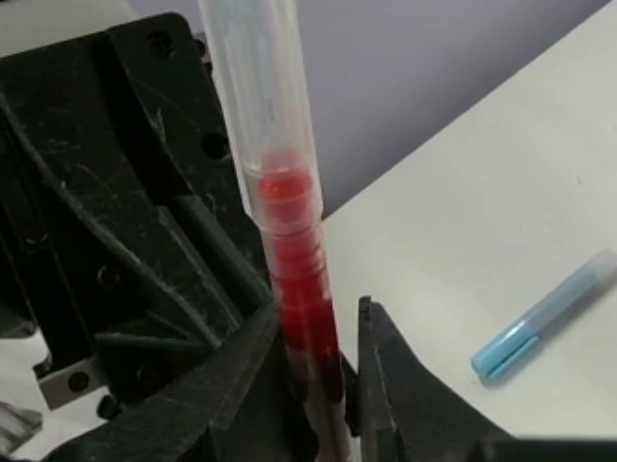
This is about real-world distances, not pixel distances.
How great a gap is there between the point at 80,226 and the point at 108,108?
1.21 inches

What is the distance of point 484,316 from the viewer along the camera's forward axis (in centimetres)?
50.7

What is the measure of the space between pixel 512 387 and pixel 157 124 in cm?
34.2

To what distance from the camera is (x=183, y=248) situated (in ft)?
0.554

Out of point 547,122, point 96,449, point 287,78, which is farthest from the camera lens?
point 547,122

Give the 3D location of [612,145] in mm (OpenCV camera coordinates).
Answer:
(235, -66, 548)

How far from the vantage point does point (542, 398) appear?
43.8cm

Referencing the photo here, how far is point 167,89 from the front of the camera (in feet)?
0.626

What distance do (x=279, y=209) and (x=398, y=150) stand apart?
0.642 meters

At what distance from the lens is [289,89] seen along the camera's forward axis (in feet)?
0.336

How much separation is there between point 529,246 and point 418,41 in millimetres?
263

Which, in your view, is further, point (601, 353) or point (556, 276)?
point (556, 276)

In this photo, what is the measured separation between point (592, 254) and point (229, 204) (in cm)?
37.6

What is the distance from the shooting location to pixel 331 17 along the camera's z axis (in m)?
0.662

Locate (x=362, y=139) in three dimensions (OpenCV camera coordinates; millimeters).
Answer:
(55, -92, 725)

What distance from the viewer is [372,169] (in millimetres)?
743

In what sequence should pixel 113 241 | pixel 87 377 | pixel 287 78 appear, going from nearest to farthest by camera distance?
pixel 287 78
pixel 113 241
pixel 87 377

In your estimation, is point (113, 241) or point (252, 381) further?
point (113, 241)

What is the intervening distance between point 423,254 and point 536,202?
0.098 meters

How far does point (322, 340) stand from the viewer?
12.9 cm

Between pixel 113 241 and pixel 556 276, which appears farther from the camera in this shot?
pixel 556 276

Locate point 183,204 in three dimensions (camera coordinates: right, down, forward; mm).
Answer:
(-30, -7, 179)

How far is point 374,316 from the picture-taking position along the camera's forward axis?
0.135 meters
